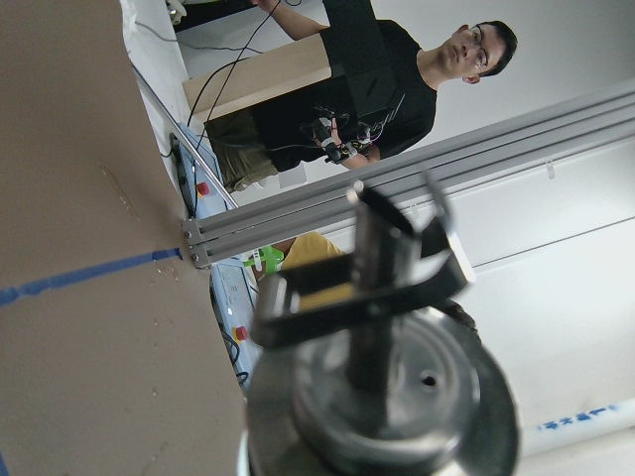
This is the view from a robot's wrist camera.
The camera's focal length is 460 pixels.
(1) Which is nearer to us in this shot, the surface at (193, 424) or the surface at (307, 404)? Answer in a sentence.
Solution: That would be the surface at (307, 404).
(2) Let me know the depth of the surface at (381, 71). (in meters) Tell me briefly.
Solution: Somewhere near 1.222m.
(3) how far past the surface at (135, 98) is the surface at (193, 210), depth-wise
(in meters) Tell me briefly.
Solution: Just about 0.322m.
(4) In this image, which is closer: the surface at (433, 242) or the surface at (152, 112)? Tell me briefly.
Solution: The surface at (433, 242).
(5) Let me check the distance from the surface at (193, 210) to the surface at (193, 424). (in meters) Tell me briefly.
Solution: Somewhere around 0.534m.
